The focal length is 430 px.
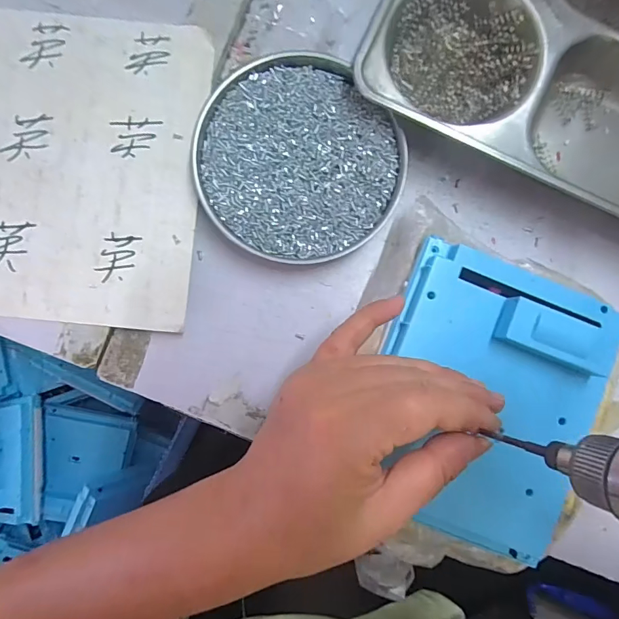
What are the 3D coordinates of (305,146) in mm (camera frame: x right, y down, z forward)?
(-3, -110, 288)

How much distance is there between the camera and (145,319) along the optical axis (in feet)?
0.94

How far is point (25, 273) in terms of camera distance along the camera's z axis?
28.9 cm

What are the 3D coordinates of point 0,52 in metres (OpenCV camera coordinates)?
(-0.215, -0.179, 0.297)

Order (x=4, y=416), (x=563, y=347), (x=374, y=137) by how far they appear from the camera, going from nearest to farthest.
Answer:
1. (x=563, y=347)
2. (x=374, y=137)
3. (x=4, y=416)

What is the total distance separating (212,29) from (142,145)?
9.4 cm

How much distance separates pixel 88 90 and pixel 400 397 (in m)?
0.29

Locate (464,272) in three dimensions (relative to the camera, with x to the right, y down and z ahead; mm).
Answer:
(89, -21, 244)

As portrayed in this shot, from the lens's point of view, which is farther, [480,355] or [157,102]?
[157,102]

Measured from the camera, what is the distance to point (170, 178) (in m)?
0.29

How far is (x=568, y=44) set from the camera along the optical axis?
27.1 cm

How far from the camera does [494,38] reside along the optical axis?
0.28 metres

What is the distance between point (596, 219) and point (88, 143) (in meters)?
0.36

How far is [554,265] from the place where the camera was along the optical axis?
11.96 inches

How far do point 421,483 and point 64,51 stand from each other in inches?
13.86

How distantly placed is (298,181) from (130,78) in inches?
5.39

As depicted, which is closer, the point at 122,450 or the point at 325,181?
the point at 325,181

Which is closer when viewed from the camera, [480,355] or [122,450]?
[480,355]

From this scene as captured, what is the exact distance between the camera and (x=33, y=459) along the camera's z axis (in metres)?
0.56

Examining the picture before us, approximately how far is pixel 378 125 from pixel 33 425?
22.60 inches

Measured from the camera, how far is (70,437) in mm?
607

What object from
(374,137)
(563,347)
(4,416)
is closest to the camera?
(563,347)

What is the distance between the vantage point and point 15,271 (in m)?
0.29
